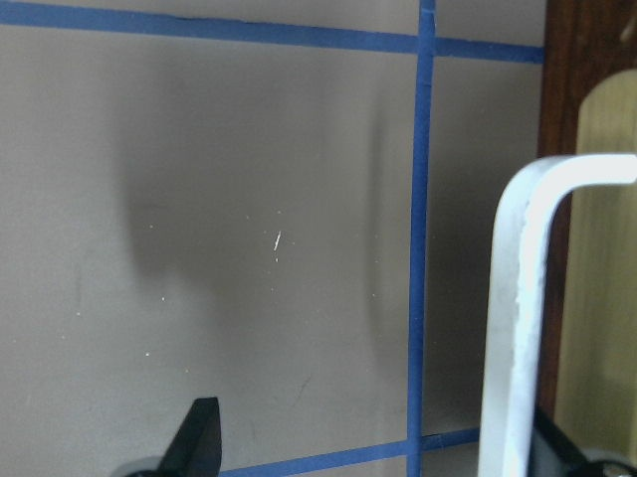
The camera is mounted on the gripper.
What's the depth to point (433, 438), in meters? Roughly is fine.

Depth: 0.30 meters.

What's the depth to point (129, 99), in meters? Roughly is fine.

Depth: 0.22 meters.

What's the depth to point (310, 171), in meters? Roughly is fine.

Depth: 0.25 meters.

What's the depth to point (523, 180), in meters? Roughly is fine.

Depth: 0.15 meters.

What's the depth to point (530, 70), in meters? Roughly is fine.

Depth: 0.28 meters.

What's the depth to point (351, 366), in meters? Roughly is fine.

Depth: 0.27 meters.

